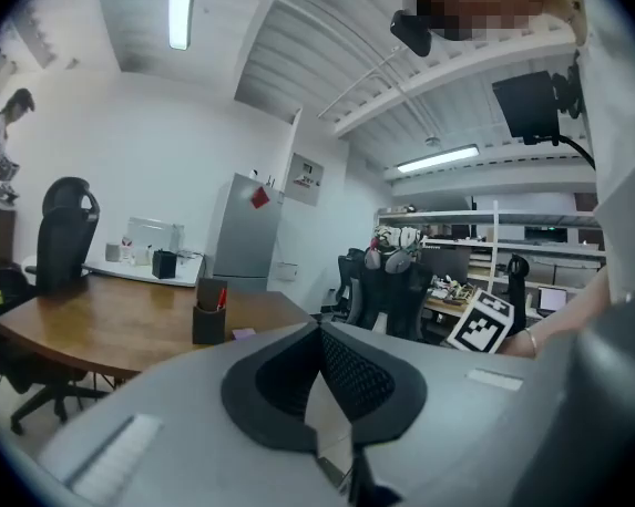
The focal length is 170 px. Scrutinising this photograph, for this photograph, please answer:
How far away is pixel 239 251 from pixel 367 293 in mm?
1072

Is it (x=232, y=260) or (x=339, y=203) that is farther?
(x=339, y=203)

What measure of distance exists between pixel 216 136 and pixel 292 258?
1.683 m

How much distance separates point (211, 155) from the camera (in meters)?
1.463

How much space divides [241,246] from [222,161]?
3.472 ft

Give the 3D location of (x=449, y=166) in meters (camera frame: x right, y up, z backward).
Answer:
(2.478, 1.607, -2.401)

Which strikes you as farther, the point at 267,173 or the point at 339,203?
the point at 339,203

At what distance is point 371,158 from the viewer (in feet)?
9.455

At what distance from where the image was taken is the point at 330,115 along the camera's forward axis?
197.2cm

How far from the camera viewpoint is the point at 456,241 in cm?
190.4

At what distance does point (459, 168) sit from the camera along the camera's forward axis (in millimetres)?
2334

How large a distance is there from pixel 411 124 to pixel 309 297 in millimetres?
2840

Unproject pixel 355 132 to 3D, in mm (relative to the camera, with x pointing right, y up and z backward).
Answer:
(592, 1914, -2229)

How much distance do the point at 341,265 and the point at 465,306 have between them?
4.813 feet

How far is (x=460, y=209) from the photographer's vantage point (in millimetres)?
3111

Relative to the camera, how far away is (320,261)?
2321 millimetres

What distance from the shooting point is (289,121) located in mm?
2030

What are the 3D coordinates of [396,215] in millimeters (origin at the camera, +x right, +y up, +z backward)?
(1422, 683, -2797)

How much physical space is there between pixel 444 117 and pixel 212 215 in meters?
3.068

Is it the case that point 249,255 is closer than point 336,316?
Yes

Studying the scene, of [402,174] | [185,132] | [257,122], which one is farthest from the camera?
[402,174]

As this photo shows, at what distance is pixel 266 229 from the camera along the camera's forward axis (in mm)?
1470

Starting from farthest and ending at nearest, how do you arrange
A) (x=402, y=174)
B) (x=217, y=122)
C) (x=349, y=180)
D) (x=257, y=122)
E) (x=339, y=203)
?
(x=402, y=174)
(x=349, y=180)
(x=339, y=203)
(x=257, y=122)
(x=217, y=122)
